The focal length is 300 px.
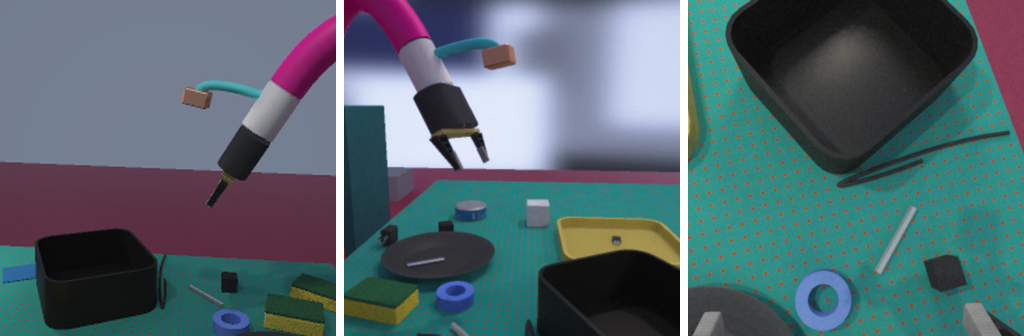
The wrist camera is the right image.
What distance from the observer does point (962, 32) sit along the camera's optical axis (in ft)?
1.085

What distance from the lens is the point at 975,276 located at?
352mm

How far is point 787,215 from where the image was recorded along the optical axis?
34.0 centimetres

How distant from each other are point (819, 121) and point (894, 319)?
239 millimetres

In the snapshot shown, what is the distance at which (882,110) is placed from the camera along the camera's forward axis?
376mm

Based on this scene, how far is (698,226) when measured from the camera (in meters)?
0.326

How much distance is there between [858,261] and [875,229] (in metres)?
0.040

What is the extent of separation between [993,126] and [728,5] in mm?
374

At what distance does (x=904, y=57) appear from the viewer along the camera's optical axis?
394mm

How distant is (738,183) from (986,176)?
296mm

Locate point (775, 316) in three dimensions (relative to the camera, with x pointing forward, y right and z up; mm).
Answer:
(299, -81, -149)

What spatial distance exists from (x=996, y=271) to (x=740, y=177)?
0.313m

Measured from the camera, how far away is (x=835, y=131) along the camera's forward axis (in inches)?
14.29

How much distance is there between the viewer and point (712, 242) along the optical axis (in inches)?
12.76

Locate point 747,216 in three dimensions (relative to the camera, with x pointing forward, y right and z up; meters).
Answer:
(0.334, -0.123, -0.055)

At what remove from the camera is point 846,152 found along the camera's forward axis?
360mm

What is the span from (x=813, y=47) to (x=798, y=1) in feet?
0.180

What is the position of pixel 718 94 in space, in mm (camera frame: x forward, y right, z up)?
(358, -168, 89)
